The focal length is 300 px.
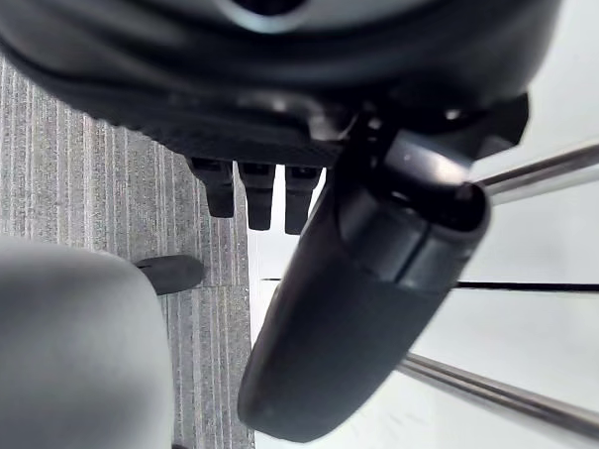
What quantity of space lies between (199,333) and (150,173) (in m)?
0.340

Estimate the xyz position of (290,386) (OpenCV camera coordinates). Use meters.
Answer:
(-0.002, 0.040, 0.074)

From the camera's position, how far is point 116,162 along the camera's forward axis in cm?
62.1

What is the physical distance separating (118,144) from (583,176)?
0.717 metres

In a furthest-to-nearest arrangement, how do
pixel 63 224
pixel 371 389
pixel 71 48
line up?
pixel 63 224, pixel 371 389, pixel 71 48

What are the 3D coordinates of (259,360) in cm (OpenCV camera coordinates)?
(-1.0, 3.6, 7.9)

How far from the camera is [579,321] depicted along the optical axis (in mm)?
125

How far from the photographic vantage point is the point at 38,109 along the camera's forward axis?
0.591 metres

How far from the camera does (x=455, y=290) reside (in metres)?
0.169

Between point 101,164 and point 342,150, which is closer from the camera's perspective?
point 342,150

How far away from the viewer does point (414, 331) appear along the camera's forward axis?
63 mm

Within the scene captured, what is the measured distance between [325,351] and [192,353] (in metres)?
0.604

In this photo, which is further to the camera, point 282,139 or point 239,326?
point 239,326

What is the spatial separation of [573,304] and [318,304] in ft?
0.439

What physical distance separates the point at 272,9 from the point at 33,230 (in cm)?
71.9

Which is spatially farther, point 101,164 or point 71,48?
point 101,164

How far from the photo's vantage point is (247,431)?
60.3 cm

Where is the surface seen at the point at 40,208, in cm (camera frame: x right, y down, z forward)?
(-48.2, -2.9, 57.6)

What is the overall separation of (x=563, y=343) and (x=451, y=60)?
0.489 ft

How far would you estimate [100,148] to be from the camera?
0.615 meters

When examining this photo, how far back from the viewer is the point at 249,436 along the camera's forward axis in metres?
0.607

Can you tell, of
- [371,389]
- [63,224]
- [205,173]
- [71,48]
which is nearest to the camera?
[71,48]

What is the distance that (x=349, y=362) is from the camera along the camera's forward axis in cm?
6.6
